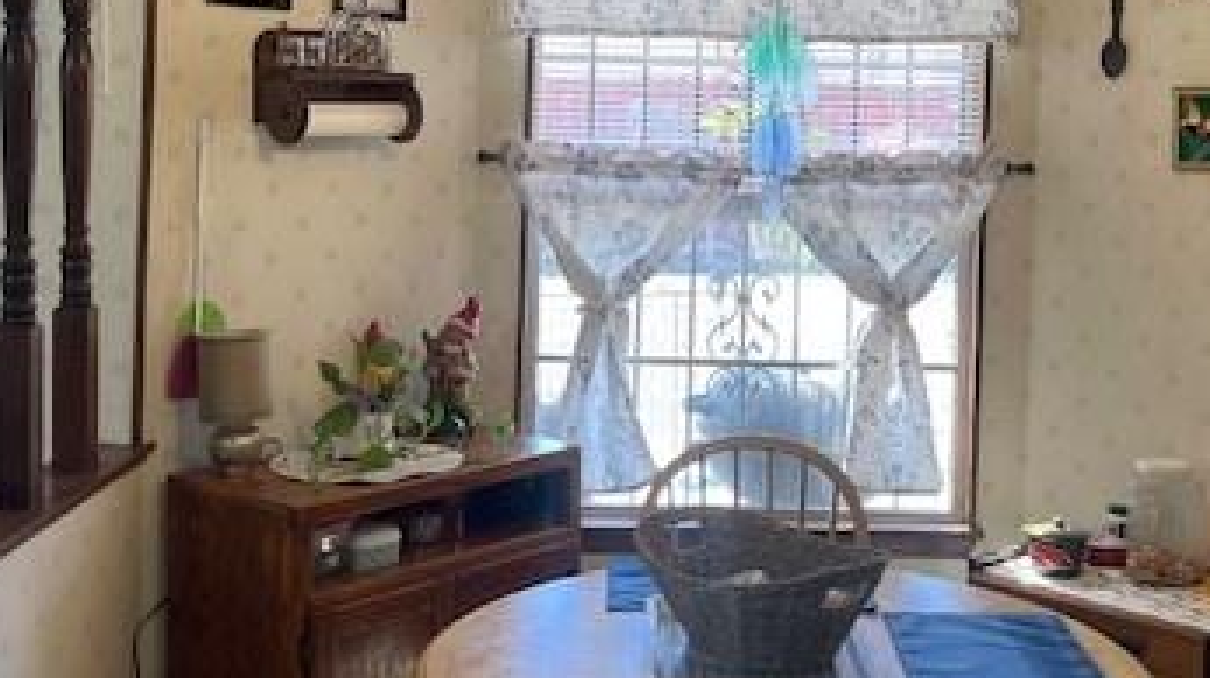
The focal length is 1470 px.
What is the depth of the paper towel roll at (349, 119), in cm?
340.4
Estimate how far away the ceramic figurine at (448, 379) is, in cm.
351.0
